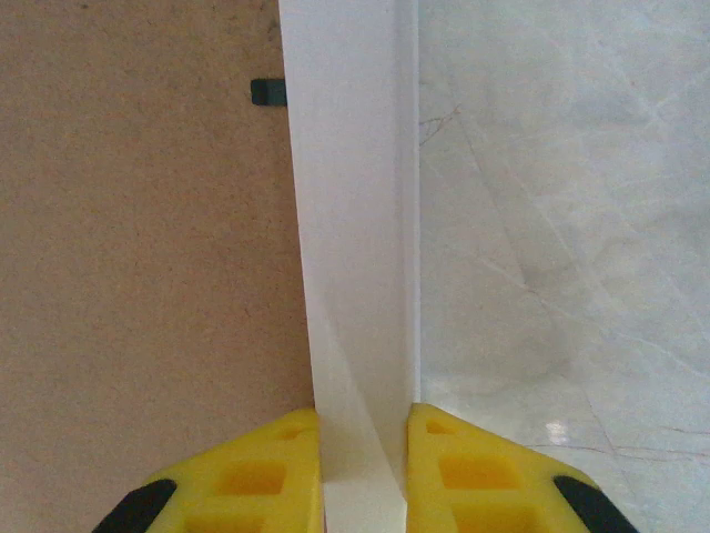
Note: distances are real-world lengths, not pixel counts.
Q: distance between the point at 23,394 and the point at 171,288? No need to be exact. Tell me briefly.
About 0.08m.
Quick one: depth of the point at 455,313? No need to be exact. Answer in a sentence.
The depth is 0.10m.
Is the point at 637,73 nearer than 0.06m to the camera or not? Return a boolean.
False
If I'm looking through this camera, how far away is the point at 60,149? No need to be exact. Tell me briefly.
0.11m, roughly.
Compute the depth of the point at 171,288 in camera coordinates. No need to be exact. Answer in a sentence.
Its depth is about 0.11m.
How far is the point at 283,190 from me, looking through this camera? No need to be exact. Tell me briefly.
Depth: 0.10m.
